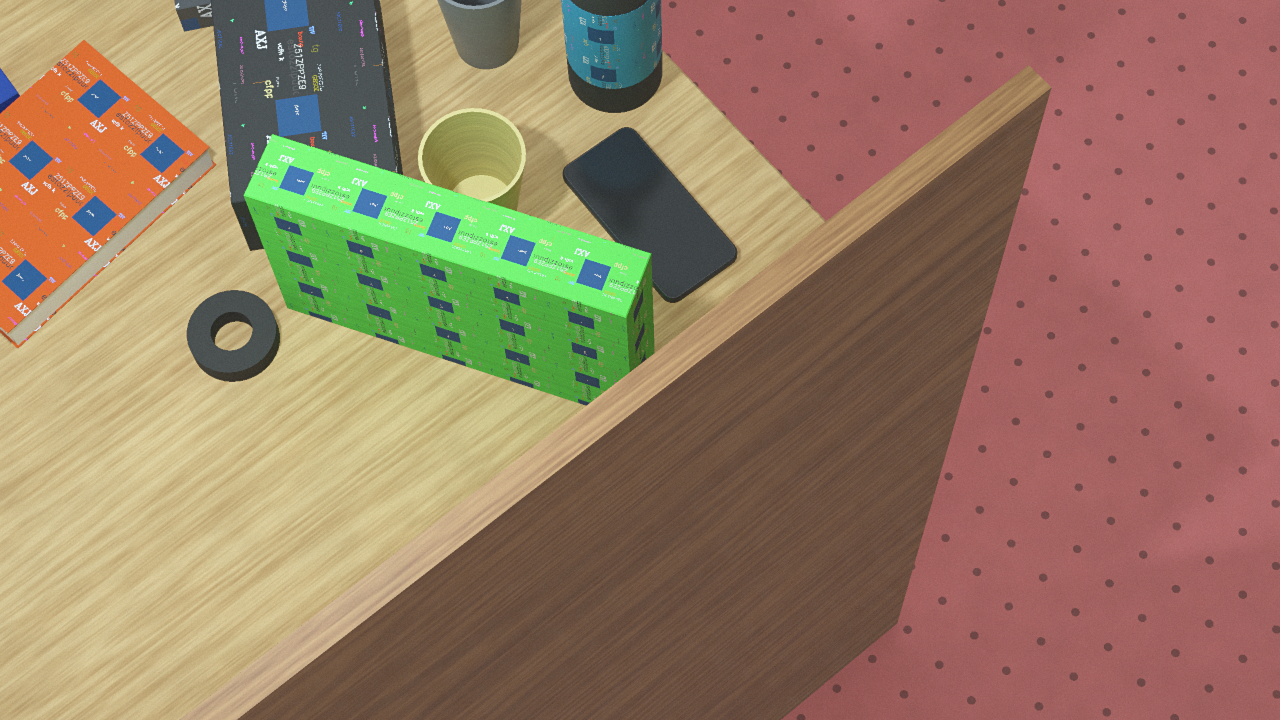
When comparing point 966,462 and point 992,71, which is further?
point 992,71

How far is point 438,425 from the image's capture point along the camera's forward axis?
180.1cm

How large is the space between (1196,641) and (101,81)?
49.94 inches

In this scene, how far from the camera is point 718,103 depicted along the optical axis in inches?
107.15

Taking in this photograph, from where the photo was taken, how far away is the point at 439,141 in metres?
1.817

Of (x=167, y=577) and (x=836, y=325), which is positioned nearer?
(x=836, y=325)

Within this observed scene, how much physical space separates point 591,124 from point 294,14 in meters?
0.248

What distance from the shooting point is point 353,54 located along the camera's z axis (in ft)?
5.995

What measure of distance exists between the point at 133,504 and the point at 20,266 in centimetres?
20.8

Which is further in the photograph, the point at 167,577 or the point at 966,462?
the point at 966,462

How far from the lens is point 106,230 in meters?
1.835

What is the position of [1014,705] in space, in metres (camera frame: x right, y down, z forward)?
(0.385, 0.355, 2.448)

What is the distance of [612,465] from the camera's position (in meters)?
1.401

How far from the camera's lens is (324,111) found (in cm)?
180.9

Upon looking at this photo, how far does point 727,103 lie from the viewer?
107.14 inches

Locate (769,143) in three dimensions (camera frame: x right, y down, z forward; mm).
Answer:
(147, -245, 2701)

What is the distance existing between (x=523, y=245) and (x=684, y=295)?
22.5 cm

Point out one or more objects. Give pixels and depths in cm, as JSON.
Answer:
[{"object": "book", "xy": [82, 182], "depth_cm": 185.1}, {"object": "cup", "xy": [475, 156], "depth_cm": 185.5}]
